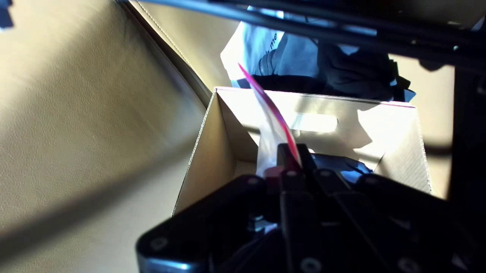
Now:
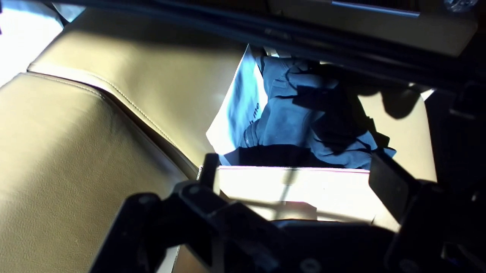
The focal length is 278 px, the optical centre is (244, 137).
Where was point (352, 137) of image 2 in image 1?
[372, 66]
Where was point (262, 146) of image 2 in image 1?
[277, 76]
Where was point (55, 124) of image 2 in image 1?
[69, 20]
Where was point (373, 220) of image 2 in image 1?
[381, 158]
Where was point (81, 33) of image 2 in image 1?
out of view
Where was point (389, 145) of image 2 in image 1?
[410, 87]
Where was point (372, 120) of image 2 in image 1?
[395, 63]
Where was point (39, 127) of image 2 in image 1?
[53, 21]
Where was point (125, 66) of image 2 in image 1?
out of view
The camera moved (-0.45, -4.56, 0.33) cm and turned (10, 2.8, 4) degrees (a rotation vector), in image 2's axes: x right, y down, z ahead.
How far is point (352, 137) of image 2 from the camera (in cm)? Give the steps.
In image 1: (372, 66)
Lens distortion: small
Without the rotation = (372, 66) rotated by (-10, -2.8, -4) degrees = (349, 109)
Disparity in y = 109 - 137 = -28 px
Pixels from centre = 109 - 137 = -28 px
Depth = (focal length × move down - pixels from centre × move ahead) / disparity = (278 × (-4.56) - (-28) × 0.33) / (-28) = (-1267.68 - (-9.24)) / (-28) = -1258.44 / (-28) = 44.9 cm
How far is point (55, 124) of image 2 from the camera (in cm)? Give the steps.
In image 1: (69, 20)
Lens distortion: small
Without the rotation = (69, 20) rotated by (-10, -2.8, -4) degrees = (53, 83)
Disparity in y = 83 - 124 = -41 px
Pixels from centre = 83 - 137 = -54 px
Depth = (focal length × move down - pixels from centre × move ahead) / disparity = (278 × (-4.56) - (-54) × 0.33) / (-41) = (-1267.68 - (-17.82)) / (-41) = -1249.86 / (-41) = 30.5 cm
